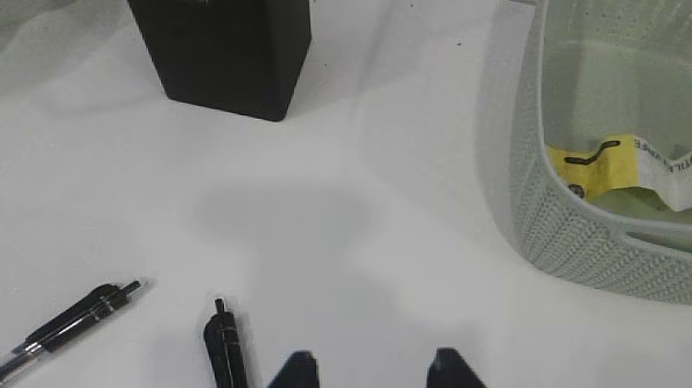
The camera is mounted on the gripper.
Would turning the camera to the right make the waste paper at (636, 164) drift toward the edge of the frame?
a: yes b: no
b: no
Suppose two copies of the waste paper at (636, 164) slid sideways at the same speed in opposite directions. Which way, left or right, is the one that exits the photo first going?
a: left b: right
b: right
